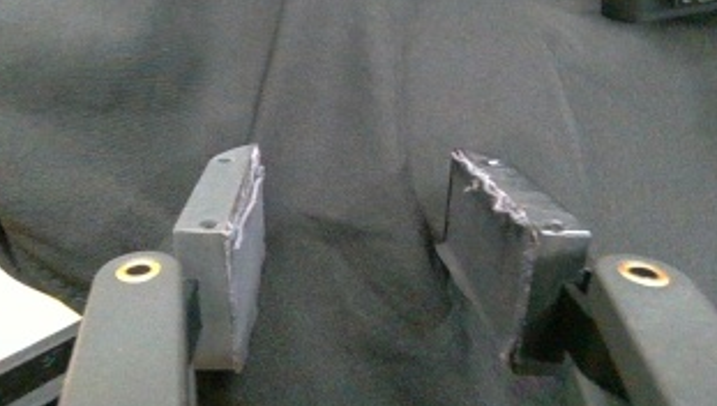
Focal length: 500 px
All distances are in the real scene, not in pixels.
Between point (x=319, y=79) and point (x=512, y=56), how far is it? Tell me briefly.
It comes to 72 mm.
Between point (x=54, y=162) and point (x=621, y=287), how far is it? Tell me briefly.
It comes to 104 mm.
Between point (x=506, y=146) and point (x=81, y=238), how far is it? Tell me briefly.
It comes to 114 mm.
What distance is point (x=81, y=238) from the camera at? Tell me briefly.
I'd estimate 97 mm.
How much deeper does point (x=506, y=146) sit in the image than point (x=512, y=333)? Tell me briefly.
70 mm behind.
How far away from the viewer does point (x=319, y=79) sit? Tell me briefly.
The camera is 137 mm from point (x=319, y=79).
